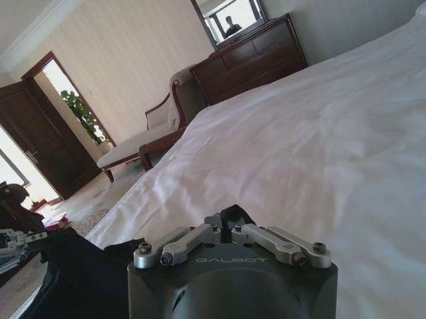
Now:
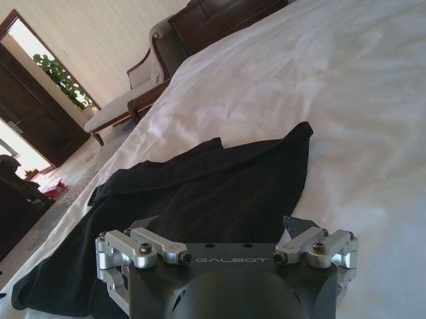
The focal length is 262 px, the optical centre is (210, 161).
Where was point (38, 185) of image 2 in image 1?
[42, 217]
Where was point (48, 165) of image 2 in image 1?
[57, 196]
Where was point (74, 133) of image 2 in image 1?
[87, 167]
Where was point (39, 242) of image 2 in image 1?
[30, 282]
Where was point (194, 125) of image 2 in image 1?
[201, 197]
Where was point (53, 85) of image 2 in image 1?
[75, 119]
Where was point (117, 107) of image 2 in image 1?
[131, 147]
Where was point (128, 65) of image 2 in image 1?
[147, 107]
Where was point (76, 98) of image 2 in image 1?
[95, 133]
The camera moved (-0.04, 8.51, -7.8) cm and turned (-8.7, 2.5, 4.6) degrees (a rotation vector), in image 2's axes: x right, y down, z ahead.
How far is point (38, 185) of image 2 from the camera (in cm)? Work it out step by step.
Match in image 1: (42, 217)
Lens distortion: small
With the camera's turn undone = (42, 217) rotated by (8.7, -2.5, -4.6) degrees = (33, 191)
Parallax in y = 191 - 185 = 6 px, too small to triangulate
Depth: about 352.7 cm
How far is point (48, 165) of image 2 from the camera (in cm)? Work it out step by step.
Match in image 1: (57, 196)
Lens distortion: small
With the camera's turn undone = (57, 196) rotated by (8.7, -2.5, -4.6) degrees = (45, 169)
Parallax in y = 169 - 165 = 4 px, too small to triangulate
Depth: about 444.5 cm
